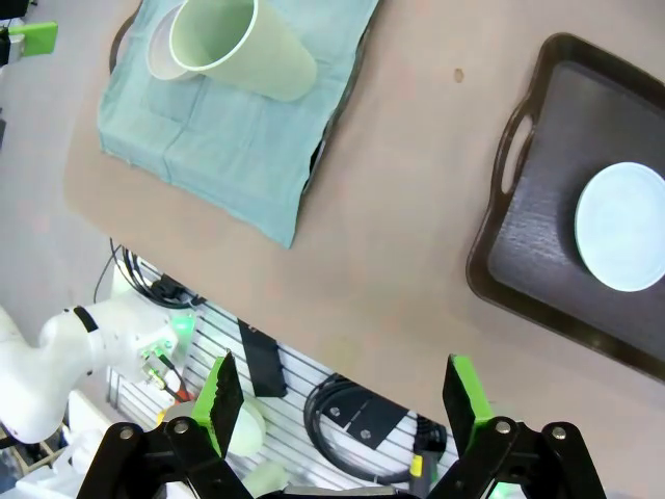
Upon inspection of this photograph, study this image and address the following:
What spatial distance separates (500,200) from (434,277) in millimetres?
102

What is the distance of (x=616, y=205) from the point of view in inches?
10.28

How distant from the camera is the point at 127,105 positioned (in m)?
0.466

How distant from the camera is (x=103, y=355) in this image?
1.731ft

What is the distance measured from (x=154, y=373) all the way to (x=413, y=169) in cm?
58.4

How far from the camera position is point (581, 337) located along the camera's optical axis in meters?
0.319

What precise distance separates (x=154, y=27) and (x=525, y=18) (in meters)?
0.501

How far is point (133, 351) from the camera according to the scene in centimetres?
59.1

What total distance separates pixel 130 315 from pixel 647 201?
746 mm

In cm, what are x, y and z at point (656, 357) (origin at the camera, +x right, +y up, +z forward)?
(35.3, -10.9, 29.9)

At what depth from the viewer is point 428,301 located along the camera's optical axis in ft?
1.253

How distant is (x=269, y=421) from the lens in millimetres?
641

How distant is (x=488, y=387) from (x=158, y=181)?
49.5cm

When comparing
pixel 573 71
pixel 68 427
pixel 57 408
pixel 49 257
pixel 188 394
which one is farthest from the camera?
pixel 49 257

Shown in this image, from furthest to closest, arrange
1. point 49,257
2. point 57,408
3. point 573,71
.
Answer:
point 49,257 → point 57,408 → point 573,71

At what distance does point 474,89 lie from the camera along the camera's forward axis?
1.107ft

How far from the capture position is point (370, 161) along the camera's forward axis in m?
0.382

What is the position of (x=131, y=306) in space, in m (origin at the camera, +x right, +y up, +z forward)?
(-0.373, -0.087, 0.611)

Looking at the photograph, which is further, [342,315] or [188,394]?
[188,394]

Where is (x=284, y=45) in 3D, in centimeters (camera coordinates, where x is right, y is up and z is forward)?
(-4.6, 18.3, 28.7)

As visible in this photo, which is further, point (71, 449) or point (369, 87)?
point (71, 449)

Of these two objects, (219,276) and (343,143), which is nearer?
(343,143)

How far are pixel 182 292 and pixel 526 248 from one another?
22.07 inches
